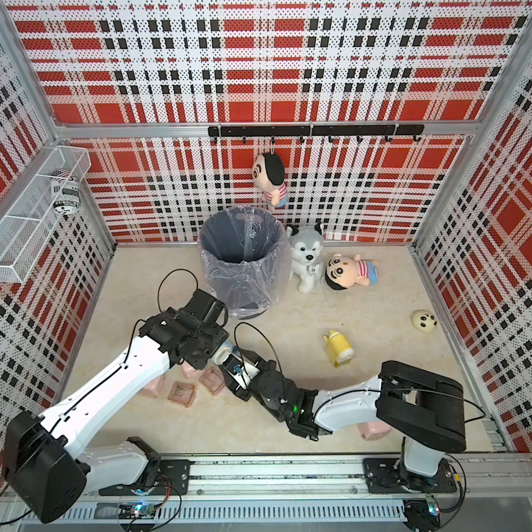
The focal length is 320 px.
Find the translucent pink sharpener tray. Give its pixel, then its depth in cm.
(183, 394), 87.9 cm
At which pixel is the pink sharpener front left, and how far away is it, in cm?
(153, 389), 82.4 cm
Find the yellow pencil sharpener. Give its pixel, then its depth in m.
(340, 350), 0.882 m
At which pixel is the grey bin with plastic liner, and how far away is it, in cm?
(245, 252), 99.0 cm
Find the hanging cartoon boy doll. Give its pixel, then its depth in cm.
(269, 171), 92.1 cm
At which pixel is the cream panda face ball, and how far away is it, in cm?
(423, 321), 98.0 cm
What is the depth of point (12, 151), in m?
0.772
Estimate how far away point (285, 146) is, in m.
0.987
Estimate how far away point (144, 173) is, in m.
1.047
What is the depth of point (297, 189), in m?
1.117
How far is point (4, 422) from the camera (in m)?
0.741
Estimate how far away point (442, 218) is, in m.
1.136
